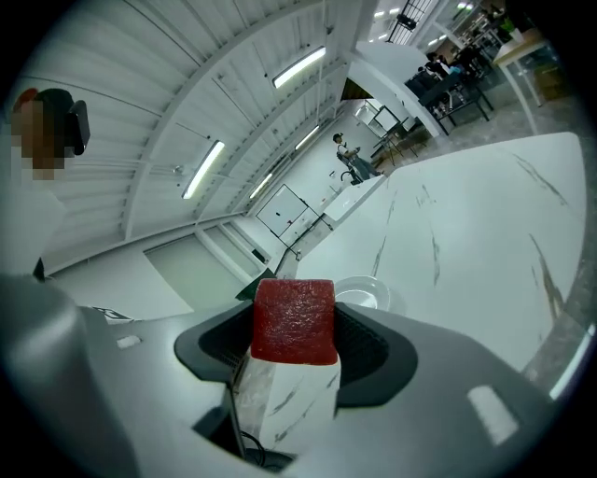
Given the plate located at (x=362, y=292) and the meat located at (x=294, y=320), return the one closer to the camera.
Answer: The meat is closest.
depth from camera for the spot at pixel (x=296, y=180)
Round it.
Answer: Looks like 499 cm.
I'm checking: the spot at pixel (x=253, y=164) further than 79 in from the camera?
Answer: yes
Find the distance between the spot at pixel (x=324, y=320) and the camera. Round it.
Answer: Looks like 9 cm.
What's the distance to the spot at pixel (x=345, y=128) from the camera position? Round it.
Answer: The camera is 441 cm from the spot at pixel (x=345, y=128).
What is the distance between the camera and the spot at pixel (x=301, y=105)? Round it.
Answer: The depth is 308 cm.
